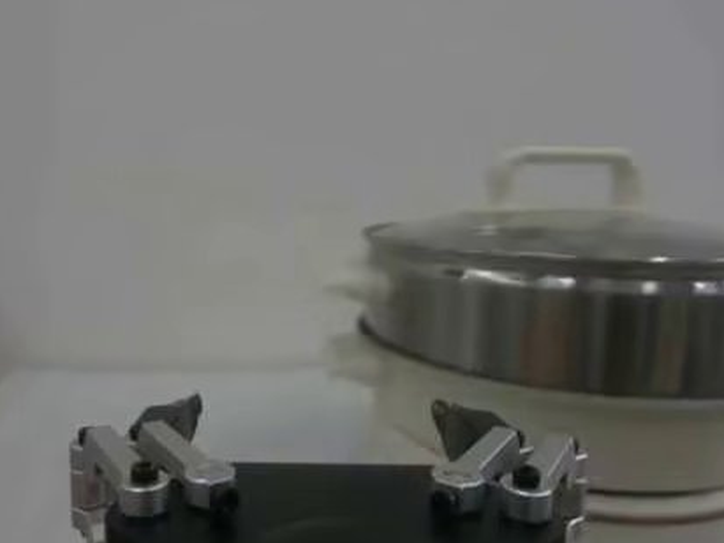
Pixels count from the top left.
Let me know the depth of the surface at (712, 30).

80.1 centimeters.

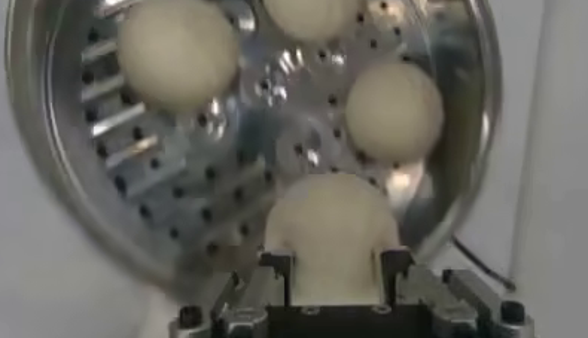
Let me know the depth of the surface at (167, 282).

27.9 centimeters.

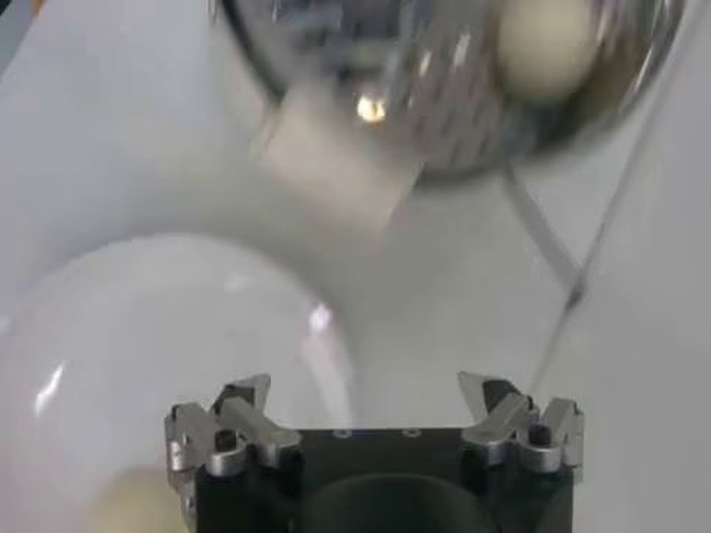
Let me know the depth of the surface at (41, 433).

38.6 centimeters.

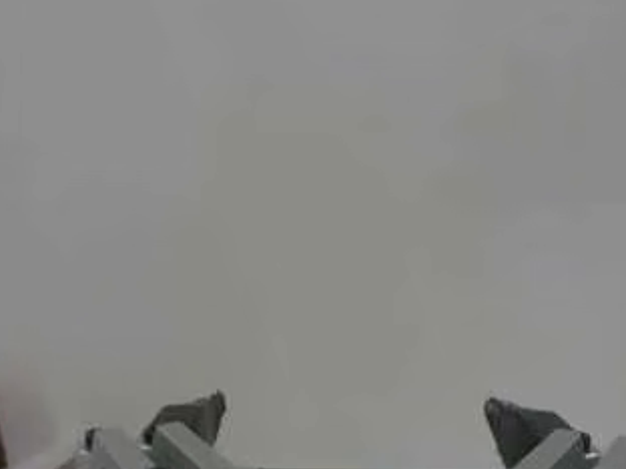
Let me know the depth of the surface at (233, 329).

73.5 centimeters.

